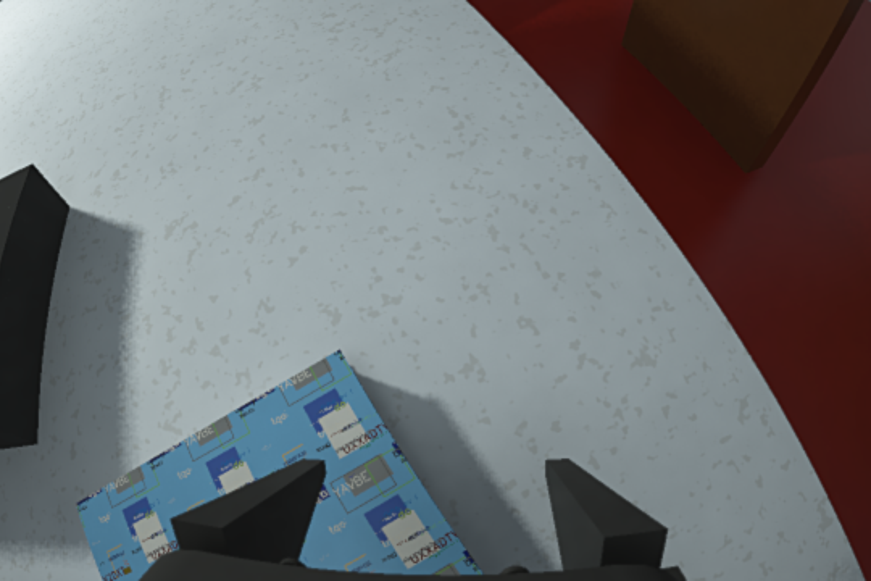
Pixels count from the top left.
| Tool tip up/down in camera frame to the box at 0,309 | up |
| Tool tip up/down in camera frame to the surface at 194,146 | up |
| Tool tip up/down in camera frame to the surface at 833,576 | down |
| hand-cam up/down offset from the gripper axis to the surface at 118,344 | 0.9 centimeters up |
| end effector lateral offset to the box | 25.1 centimeters left |
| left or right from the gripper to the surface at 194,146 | left |
